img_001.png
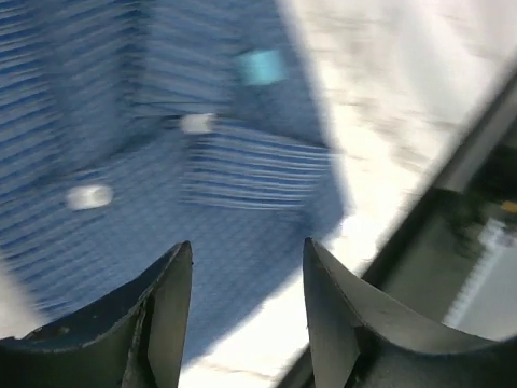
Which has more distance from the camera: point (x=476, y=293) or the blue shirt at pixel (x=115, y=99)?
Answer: Point (x=476, y=293).
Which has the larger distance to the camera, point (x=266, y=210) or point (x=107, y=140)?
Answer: Point (x=266, y=210).
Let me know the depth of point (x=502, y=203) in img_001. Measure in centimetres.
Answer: 50.3 cm.
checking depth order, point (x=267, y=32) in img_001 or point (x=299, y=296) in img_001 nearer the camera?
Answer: Point (x=267, y=32) in img_001.
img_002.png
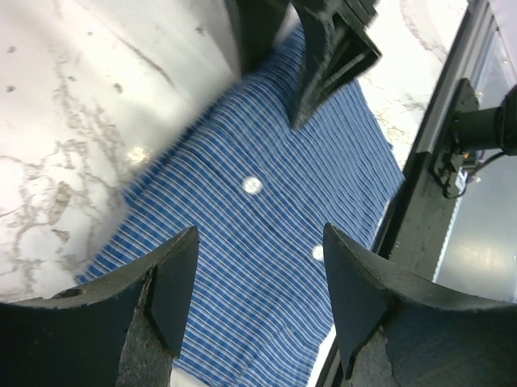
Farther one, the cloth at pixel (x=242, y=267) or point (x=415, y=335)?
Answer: The cloth at pixel (x=242, y=267).
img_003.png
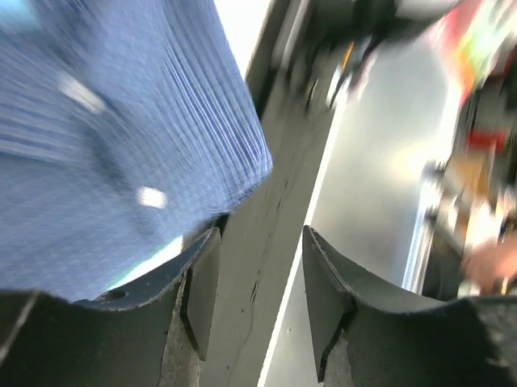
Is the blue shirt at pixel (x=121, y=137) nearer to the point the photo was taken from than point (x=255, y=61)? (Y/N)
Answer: Y.
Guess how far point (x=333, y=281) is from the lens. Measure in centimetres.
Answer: 8.3 cm.
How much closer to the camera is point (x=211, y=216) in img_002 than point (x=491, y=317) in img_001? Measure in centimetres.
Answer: 29.5 cm.
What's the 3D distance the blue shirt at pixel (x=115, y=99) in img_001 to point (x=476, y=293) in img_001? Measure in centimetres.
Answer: 46.9 cm.
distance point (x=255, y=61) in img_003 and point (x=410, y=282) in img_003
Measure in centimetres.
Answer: 54.2 cm.
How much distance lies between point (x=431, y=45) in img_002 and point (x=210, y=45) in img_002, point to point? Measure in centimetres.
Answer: 38.8 cm.
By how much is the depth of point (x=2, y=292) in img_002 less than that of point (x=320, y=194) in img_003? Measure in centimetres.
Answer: 23.0 cm.
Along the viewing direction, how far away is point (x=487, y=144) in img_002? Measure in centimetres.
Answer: 46.2 cm.
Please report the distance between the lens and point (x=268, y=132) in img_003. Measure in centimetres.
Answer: 34.0 cm.
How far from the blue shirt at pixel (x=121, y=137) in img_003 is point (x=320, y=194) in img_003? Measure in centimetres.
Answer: 27.3 cm.
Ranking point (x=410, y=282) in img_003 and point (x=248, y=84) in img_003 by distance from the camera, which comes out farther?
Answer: Point (x=410, y=282) in img_003.
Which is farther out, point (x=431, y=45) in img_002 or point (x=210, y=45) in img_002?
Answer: Point (x=431, y=45) in img_002.
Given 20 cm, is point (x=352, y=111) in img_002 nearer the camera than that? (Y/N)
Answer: N.
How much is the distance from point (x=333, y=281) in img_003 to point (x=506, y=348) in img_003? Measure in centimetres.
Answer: 5.4 cm.
